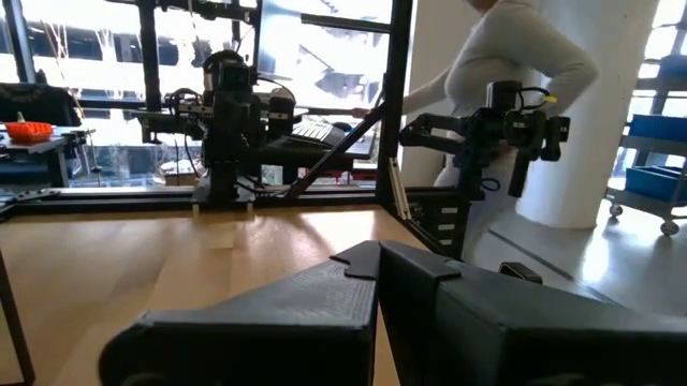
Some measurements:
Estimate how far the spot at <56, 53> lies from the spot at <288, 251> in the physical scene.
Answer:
roughly 10.5 feet
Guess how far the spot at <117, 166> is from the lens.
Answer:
roughly 9.5 feet
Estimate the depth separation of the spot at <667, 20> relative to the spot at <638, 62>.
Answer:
roughly 1.4 feet
